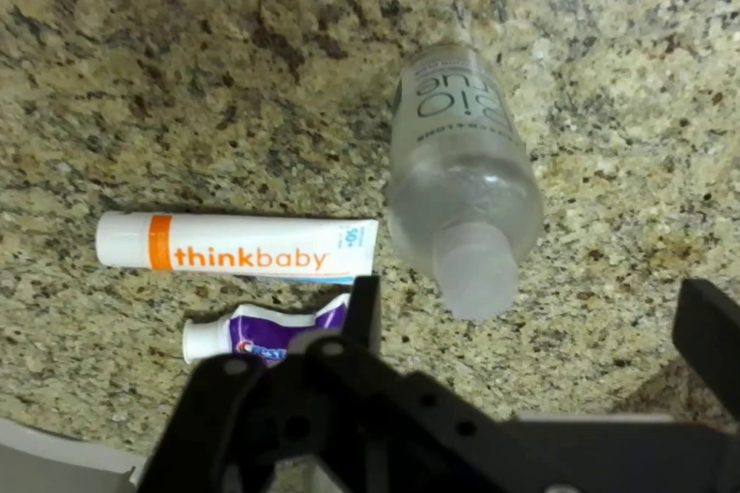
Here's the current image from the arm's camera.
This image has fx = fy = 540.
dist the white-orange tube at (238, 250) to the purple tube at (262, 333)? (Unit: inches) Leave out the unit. 3.0
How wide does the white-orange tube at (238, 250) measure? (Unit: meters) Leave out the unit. 0.037
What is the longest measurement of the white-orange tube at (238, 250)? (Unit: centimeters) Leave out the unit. 16.1
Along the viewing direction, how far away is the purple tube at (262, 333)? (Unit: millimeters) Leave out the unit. 378
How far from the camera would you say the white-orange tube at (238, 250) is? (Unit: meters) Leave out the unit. 0.329
